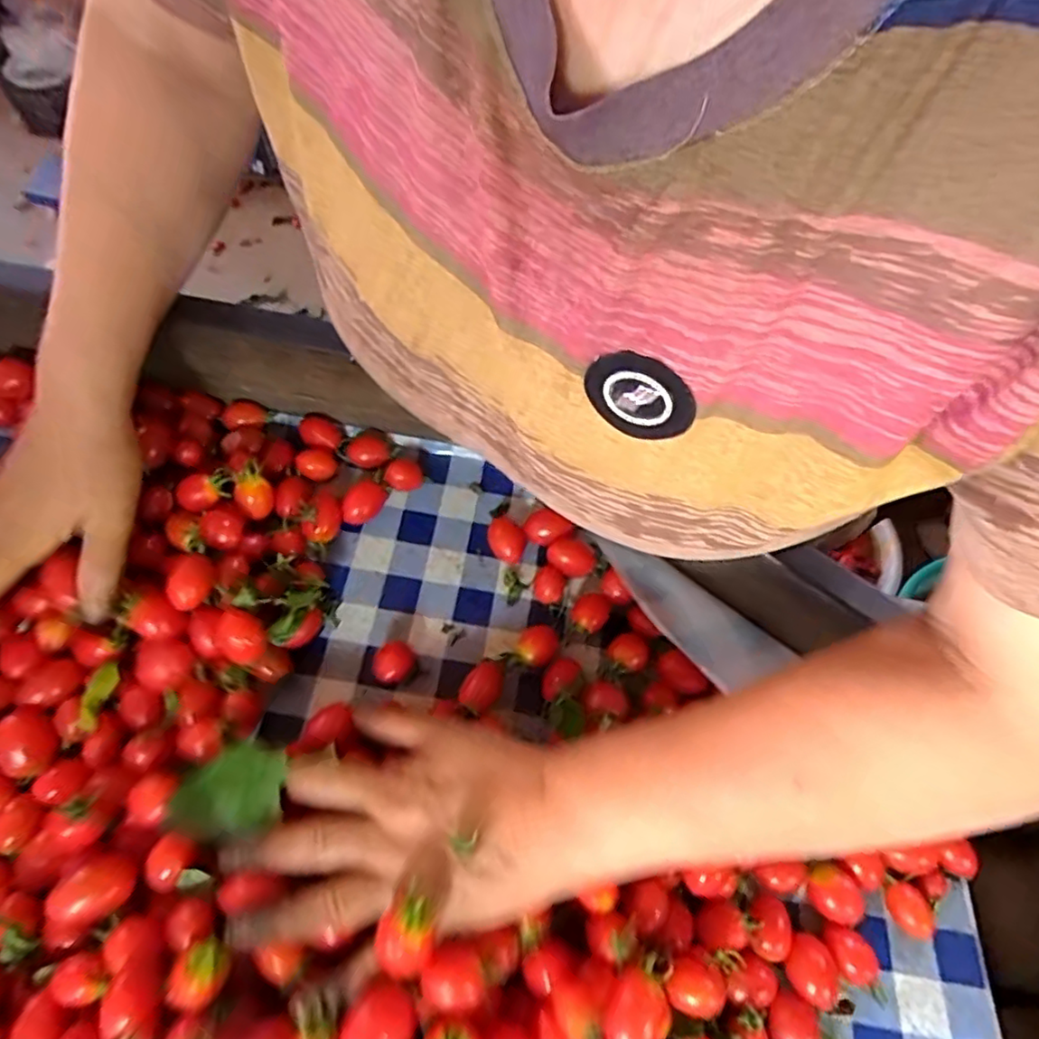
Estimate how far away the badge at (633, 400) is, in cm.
20.4
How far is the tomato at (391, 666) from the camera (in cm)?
38.0
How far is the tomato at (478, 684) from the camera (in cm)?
37.7
